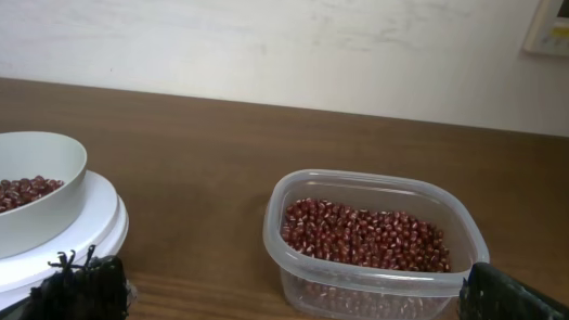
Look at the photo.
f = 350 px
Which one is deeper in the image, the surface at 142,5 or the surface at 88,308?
surface at 142,5

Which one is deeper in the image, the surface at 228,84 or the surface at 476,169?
surface at 228,84

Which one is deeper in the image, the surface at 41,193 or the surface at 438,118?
surface at 438,118

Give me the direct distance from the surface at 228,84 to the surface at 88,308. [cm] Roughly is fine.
56

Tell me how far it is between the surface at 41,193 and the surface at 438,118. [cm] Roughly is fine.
58

